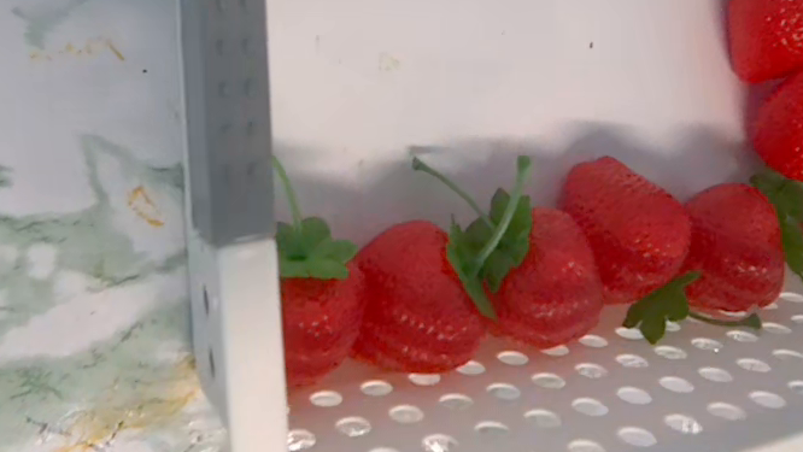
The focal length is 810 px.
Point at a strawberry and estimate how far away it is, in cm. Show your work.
Pixel: (628, 216)
Edge pixels: (597, 158), (660, 283)
Apparent span = √((660 - 597)² + (283 - 158)²) = 140 px
True span ≈ 4.0 cm
Distance from the camera = focal length × true span / apparent span = 810 × 4.0 / 140 = 23.1 cm
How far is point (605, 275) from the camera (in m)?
0.242
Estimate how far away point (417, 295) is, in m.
0.212
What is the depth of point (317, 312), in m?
0.197
